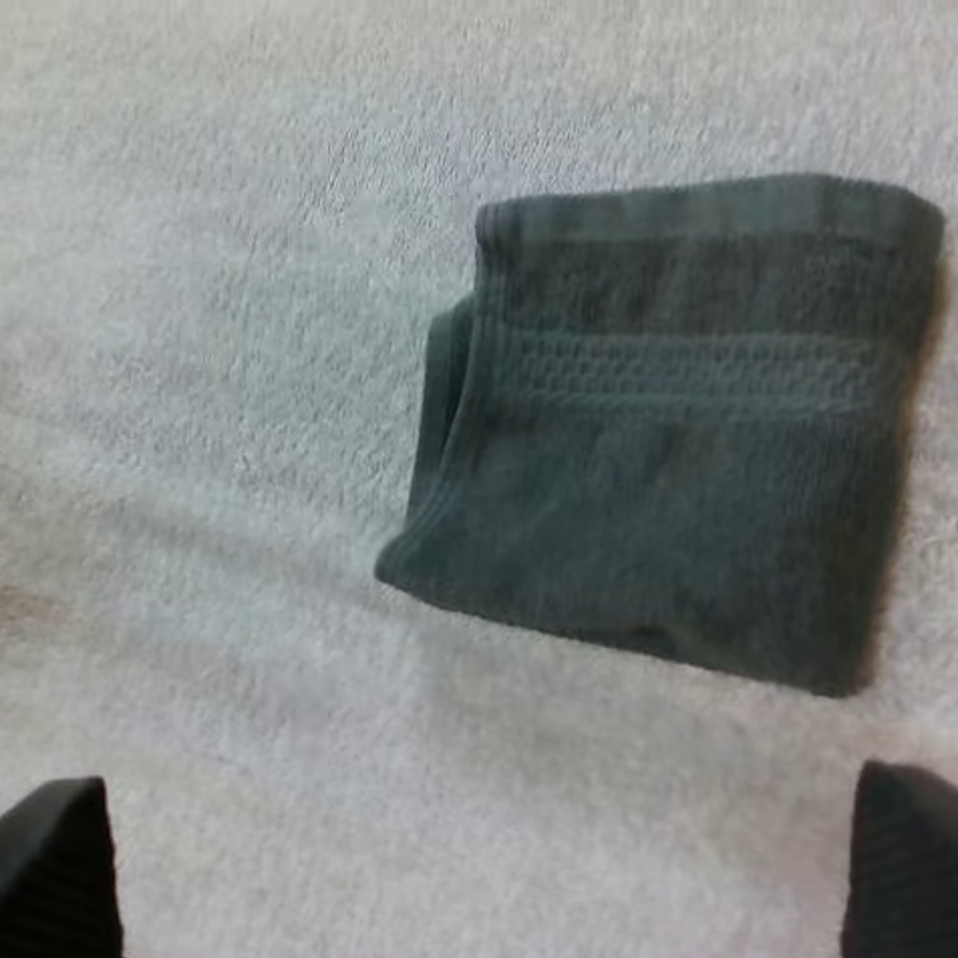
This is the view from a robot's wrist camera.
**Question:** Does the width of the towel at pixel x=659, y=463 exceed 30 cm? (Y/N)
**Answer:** N

